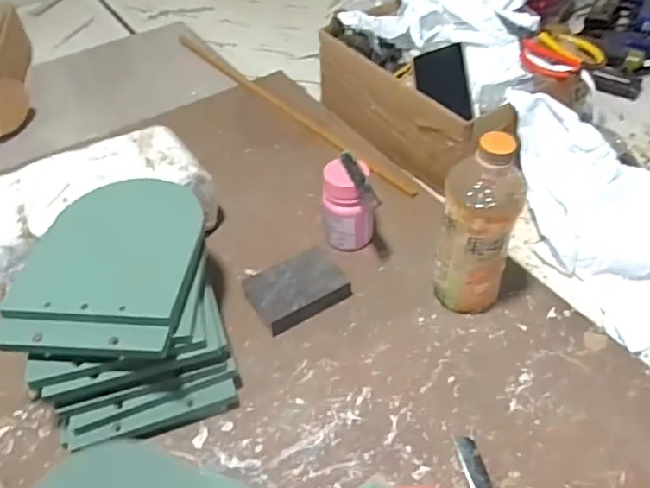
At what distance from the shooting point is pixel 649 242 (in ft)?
2.082

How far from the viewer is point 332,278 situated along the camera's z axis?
60.8 cm

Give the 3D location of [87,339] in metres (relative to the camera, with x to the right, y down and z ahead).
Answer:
(-0.193, 0.077, 0.469)

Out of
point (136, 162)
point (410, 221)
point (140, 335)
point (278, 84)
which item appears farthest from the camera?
point (278, 84)

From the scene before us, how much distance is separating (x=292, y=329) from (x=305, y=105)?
44.5 centimetres

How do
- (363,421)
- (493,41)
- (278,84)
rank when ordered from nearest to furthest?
1. (363,421)
2. (493,41)
3. (278,84)

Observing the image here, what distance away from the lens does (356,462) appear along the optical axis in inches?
19.54

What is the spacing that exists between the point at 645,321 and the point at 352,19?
0.537 meters

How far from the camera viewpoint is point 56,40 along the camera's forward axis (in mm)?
1151

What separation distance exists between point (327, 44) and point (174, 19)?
45.8 cm

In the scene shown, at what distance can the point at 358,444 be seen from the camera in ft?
1.663

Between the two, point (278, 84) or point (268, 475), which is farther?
point (278, 84)

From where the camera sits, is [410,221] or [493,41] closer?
[410,221]

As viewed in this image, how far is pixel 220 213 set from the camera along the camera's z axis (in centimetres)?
72.3

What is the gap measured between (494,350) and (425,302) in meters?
0.090

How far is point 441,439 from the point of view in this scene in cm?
50.6

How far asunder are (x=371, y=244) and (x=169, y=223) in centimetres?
24.6

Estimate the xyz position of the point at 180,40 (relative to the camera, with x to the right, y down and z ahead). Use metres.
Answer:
(-0.265, -0.375, 1.060)

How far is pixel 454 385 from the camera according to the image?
1.782 feet

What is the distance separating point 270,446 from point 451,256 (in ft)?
0.807

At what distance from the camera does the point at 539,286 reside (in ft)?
2.057

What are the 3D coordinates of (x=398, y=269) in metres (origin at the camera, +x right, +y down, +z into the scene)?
(0.085, 0.029, 0.659)

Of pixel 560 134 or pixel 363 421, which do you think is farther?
pixel 560 134
